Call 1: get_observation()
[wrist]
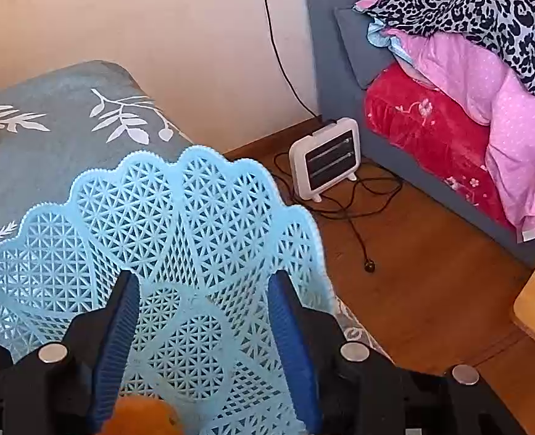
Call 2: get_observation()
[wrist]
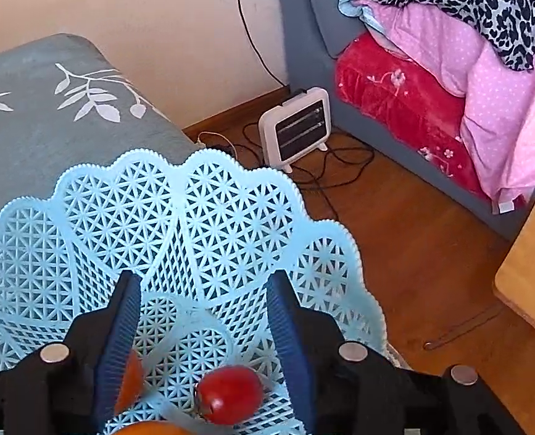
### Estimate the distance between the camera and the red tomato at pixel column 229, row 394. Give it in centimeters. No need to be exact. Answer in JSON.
{"value_cm": 14}

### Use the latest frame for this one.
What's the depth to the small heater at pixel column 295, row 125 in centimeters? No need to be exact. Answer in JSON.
{"value_cm": 131}

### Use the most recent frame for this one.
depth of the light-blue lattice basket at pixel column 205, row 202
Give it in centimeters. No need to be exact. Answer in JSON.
{"value_cm": 19}

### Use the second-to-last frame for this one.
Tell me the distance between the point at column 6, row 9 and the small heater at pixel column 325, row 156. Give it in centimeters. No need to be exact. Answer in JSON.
{"value_cm": 120}

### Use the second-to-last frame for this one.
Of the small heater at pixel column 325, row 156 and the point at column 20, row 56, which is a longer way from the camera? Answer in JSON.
{"value": "small heater at pixel column 325, row 156"}

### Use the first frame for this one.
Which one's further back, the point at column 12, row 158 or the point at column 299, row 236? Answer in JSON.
{"value": "point at column 12, row 158"}

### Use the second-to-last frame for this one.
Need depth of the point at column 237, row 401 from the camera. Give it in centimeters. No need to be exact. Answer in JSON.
{"value_cm": 16}

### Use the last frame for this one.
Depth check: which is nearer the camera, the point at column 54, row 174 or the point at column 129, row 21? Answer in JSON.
{"value": "point at column 54, row 174"}

